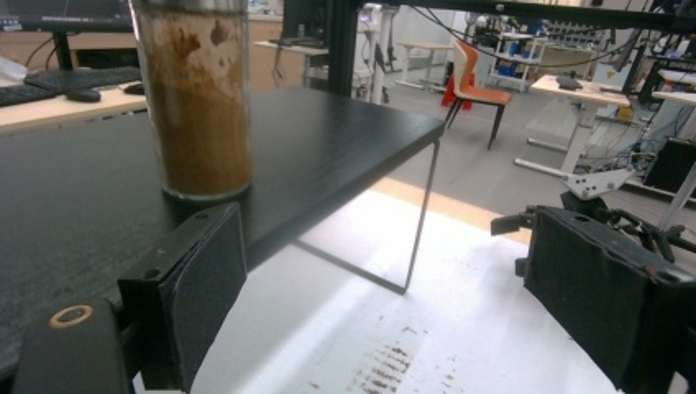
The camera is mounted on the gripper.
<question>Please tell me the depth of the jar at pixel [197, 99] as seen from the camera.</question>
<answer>154 millimetres</answer>
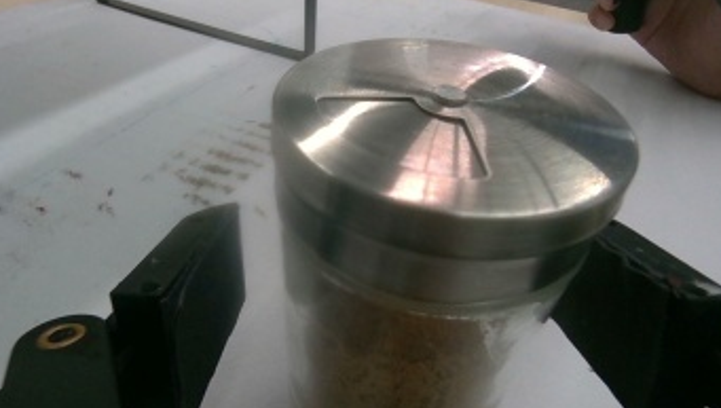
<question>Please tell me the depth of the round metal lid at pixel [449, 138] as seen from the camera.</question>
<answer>57 millimetres</answer>
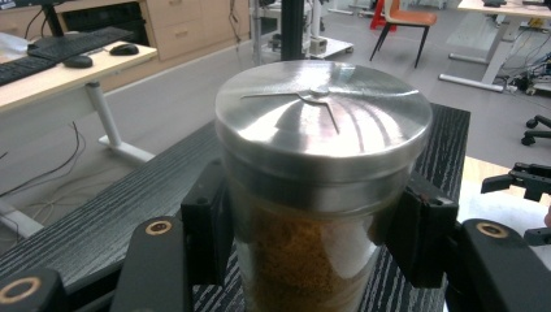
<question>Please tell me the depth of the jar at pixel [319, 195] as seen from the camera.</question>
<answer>57 millimetres</answer>
